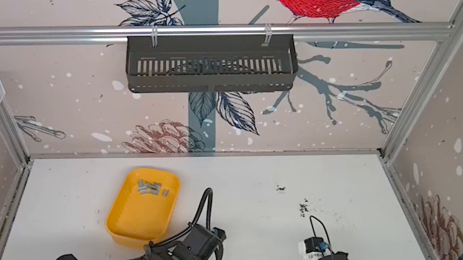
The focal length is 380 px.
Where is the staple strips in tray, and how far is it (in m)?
(144, 187), 1.147 m
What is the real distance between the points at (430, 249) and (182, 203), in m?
0.70
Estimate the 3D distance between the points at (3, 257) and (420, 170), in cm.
118.7
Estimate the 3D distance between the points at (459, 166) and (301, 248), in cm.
47.8
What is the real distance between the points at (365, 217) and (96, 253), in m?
0.75
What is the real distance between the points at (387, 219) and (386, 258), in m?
0.13
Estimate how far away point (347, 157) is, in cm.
123.6
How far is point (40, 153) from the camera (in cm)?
127.6
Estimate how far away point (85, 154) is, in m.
1.28
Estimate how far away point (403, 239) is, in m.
1.05
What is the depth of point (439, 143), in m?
1.01
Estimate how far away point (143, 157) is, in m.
1.28
